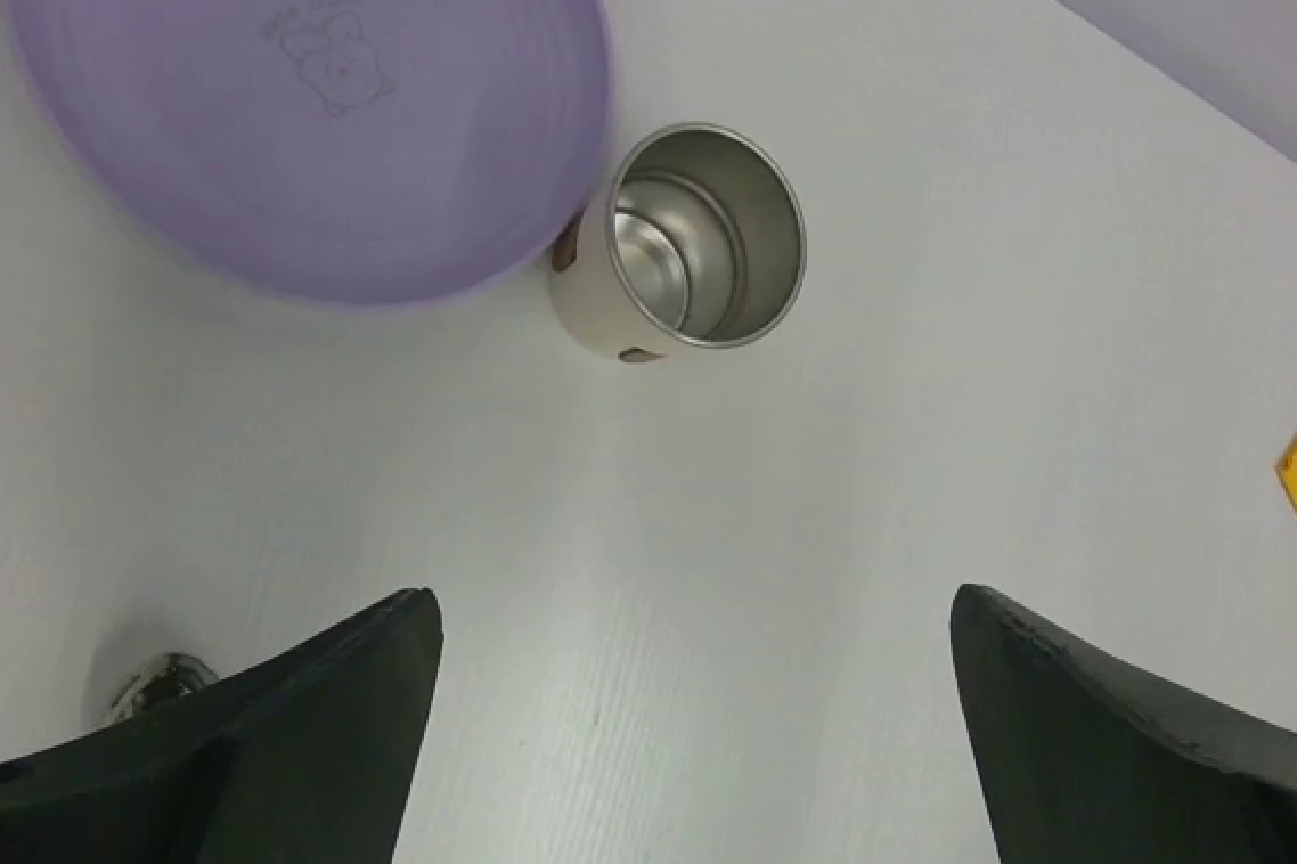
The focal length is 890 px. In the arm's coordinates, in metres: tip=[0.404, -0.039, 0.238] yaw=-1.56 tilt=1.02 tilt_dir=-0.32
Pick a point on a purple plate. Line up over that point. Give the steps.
Purple plate: at (290, 103)
Where the gripper would land: (433, 575)
Offset right in the image ≈ -0.056 m
Offset up in the image ≈ 0.171 m
Image right, in the arm's axes = (cos(yaw), sin(yaw)) = (cos(-1.56), sin(-1.56)) = (0.011, -1.000)
Image up, in the arm's axes = (-sin(yaw), cos(yaw)) = (1.000, 0.011)
Move = offset right × image right + offset up × image up = -0.056 × (0.011, -1.000) + 0.171 × (1.000, 0.011) = (0.170, 0.058) m
Goal = tip + move = (0.404, -0.039) + (0.170, 0.058) = (0.574, 0.019) m
Distance to move = √(0.170² + 0.058²) = 0.180 m
Already lined up (within 0.02 m)? 0.180 ≥ 0.02, so no
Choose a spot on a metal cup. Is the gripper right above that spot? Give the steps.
Metal cup: at (698, 231)
Where the gripper would land: (433, 575)
Offset right in the image ≈ 0.099 m
Offset up in the image ≈ 0.141 m
Image right, in the arm's axes = (cos(yaw), sin(yaw)) = (cos(-1.56), sin(-1.56)) = (0.011, -1.000)
Image up, in the arm's axes = (-sin(yaw), cos(yaw)) = (1.000, 0.011)
Move = offset right × image right + offset up × image up = 0.099 × (0.011, -1.000) + 0.141 × (1.000, 0.011) = (0.142, -0.097) m
Goal = tip + move = (0.404, -0.039) + (0.142, -0.097) = (0.546, -0.136) m
Distance to move = √(0.142² + (-0.097)²) = 0.172 m
Lined up (within 0.02 m)? 0.172 ≥ 0.02, so no
